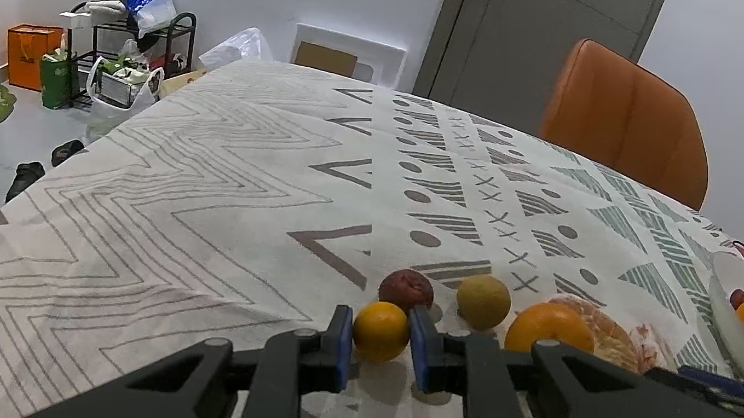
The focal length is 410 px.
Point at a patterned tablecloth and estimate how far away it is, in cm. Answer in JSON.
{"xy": [196, 204], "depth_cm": 20.5}
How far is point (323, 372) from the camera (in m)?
0.097
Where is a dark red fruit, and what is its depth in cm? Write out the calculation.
Location: (405, 289)
Endpoints: (383, 279), (433, 303)
Size in the image = sqrt((433 - 383)^2 + (303 - 279)^2) = 55 px
Actual size ≈ 2.5 cm
Depth = focal length * actual size / size in the image = 410 * 2.5 / 55 = 18.6 cm
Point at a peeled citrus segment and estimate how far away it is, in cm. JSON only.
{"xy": [610, 335], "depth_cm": 19.3}
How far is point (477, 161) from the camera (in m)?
0.355
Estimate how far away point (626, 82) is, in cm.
68.8
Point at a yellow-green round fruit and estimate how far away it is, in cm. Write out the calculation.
Location: (484, 301)
Endpoints: (463, 319), (501, 282)
Size in the image = sqrt((501 - 463)^2 + (319 - 282)^2) = 53 px
Actual size ≈ 2.6 cm
Depth = focal length * actual size / size in the image = 410 * 2.6 / 53 = 20.1 cm
